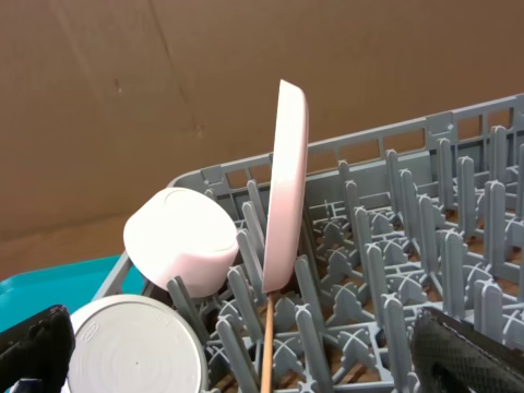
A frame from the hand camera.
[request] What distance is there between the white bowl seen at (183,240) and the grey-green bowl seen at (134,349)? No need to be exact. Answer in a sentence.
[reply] The Euclidean distance from the white bowl seen at (183,240) to the grey-green bowl seen at (134,349) measures 126 millimeters.
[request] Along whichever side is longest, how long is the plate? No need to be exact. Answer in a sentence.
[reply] Based on the photo, the length of the plate is estimated at 153 millimeters.
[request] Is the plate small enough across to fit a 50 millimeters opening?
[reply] yes
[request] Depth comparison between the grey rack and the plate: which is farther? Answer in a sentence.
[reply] Between the grey rack and the plate, the object deeper in the scene is the grey rack.
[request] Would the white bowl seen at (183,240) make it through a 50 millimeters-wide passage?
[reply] no
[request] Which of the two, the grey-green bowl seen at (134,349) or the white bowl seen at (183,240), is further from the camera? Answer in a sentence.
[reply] Between the grey-green bowl seen at (134,349) and the white bowl seen at (183,240), the one lying at greater depth is the white bowl.
